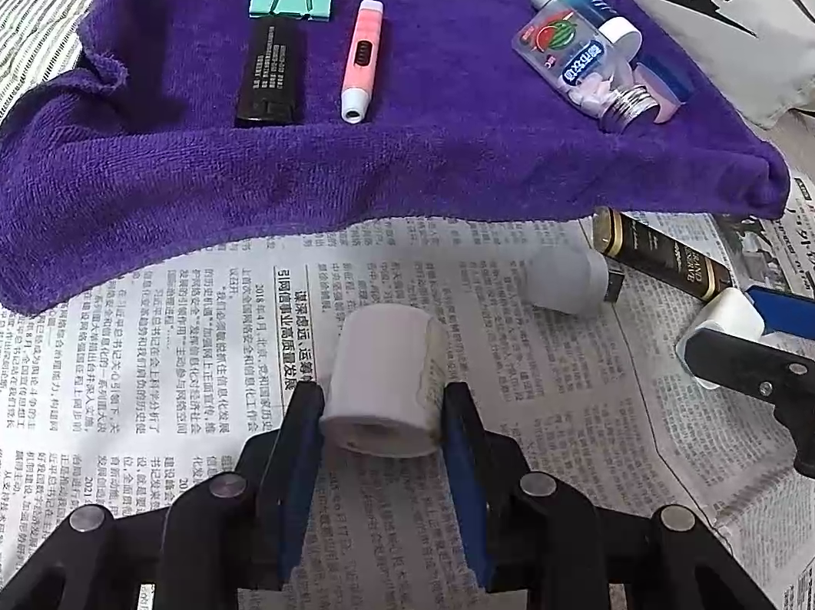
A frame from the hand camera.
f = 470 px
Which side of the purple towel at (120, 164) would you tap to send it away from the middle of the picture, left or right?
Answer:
right
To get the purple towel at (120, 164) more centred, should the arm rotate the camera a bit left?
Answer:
yes
